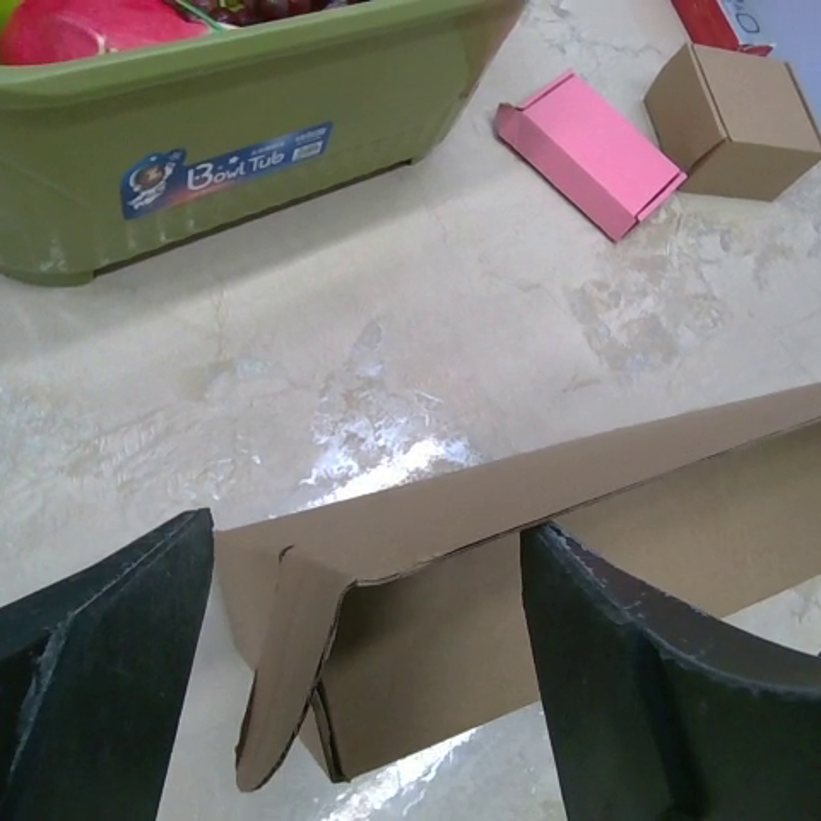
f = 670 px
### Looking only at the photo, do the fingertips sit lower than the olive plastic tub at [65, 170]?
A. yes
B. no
A.

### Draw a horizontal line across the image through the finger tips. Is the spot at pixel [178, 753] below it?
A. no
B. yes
B.

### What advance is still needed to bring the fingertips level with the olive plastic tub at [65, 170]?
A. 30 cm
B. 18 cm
B.

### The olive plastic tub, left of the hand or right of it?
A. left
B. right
A.

